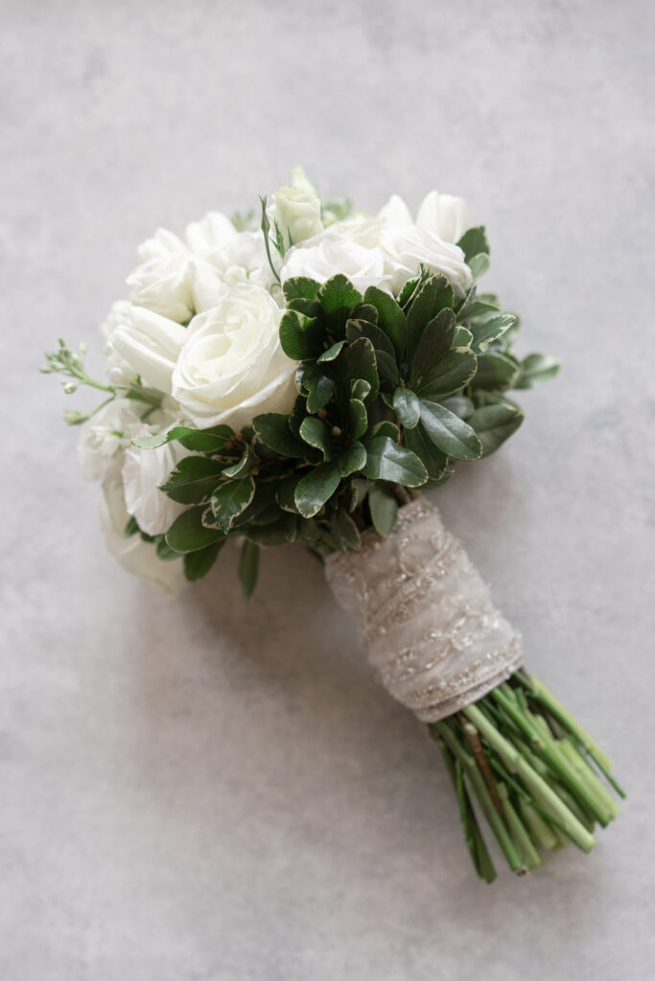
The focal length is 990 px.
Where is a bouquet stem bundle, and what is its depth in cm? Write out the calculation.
Pixel: (525, 774)
Endpoints: (485, 695), (560, 847)
Span in pixels = √((560 - 485)² + (847 - 695)²) = 169 px
Actual span ≈ 8.1 cm
Depth = focal length · actual span / span in pixels = 990 · 8.1 / 169 = 47.4 cm
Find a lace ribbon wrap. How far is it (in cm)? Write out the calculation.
Pixel: (425, 614)
Endpoints: (370, 530), (475, 700)
Span in pixels = √((475 - 370)² + (700 - 530)²) = 200 px
Actual span ≈ 9.3 cm
Depth = focal length · actual span / span in pixels = 990 · 9.3 / 200 = 46.0 cm
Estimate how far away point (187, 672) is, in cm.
53.9
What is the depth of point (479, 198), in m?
0.530
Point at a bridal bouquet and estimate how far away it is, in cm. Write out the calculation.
Pixel: (342, 467)
Endpoints: (196, 222), (588, 851)
Span in pixels = √((588 - 196)² + (851 - 222)²) = 741 px
Actual span ≈ 30.8 cm
Depth = focal length · actual span / span in pixels = 990 · 30.8 / 741 = 41.1 cm
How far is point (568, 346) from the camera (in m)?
0.522
